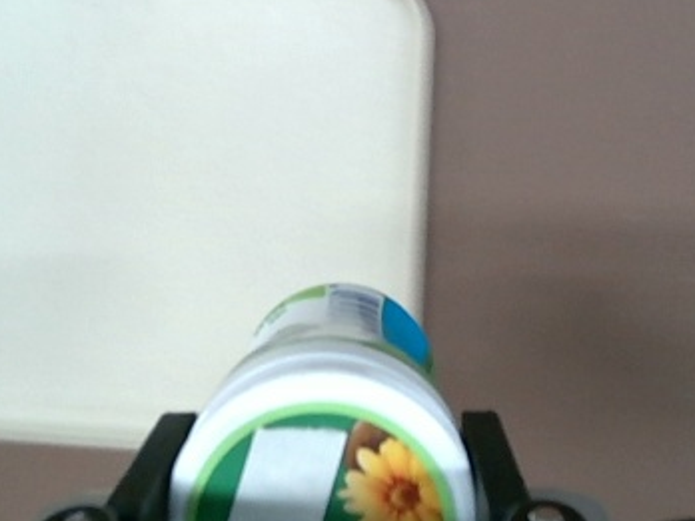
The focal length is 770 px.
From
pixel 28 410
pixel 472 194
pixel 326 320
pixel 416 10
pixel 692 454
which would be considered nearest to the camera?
pixel 326 320

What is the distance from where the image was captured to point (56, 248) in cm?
43.9

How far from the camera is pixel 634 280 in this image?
41.5 centimetres

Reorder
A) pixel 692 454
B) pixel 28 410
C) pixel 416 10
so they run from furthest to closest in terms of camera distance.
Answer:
pixel 28 410, pixel 692 454, pixel 416 10

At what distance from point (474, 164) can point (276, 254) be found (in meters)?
0.118

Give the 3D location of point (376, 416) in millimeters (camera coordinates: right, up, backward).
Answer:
(5, -26, -131)

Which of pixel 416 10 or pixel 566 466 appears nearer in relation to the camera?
pixel 416 10

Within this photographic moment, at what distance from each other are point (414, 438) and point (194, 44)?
12.62 inches

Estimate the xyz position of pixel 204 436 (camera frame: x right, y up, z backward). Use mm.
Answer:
(-24, -29, -133)

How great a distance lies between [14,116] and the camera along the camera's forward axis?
42.2 cm

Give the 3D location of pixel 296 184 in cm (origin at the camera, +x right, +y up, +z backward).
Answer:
(-2.7, 4.2, -41.6)

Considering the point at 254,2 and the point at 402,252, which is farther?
the point at 402,252

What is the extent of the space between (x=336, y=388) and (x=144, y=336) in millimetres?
336

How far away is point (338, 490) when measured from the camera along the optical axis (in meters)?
0.133

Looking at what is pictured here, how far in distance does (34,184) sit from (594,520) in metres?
0.367

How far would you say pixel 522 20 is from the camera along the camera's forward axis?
385 mm

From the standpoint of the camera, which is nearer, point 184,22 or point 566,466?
point 184,22

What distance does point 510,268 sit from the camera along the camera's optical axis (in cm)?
41.9

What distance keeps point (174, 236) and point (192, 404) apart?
0.322ft

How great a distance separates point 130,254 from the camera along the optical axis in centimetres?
43.6

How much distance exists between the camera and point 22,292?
44.8 centimetres

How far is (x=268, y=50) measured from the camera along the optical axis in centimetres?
39.9
